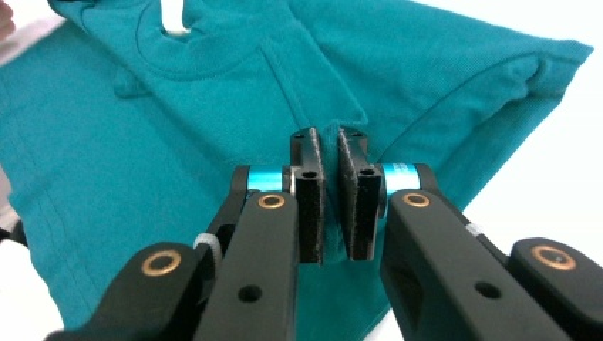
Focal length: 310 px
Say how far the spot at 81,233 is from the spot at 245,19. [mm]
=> 141
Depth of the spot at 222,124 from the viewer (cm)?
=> 14.5
